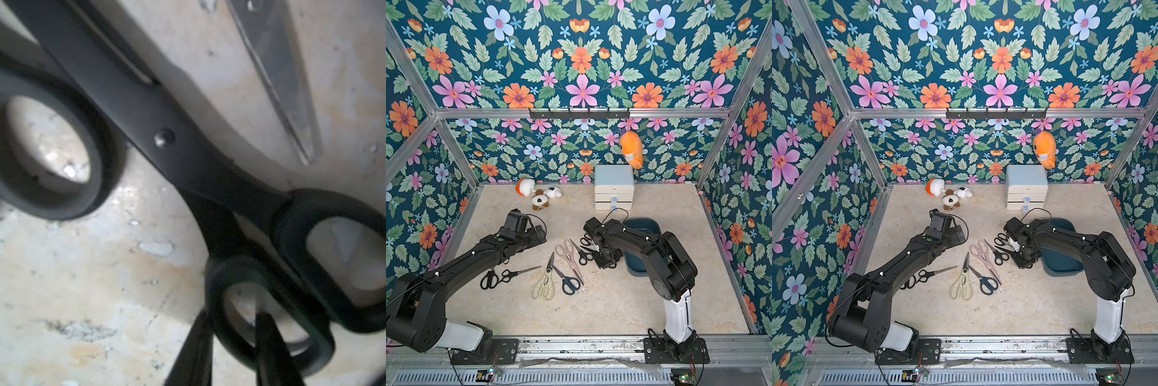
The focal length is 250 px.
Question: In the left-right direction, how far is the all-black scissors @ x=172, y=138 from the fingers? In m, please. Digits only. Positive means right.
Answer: -0.015

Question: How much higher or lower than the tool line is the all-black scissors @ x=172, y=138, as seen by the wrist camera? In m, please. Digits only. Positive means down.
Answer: -0.070

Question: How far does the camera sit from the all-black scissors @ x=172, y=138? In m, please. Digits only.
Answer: 0.064

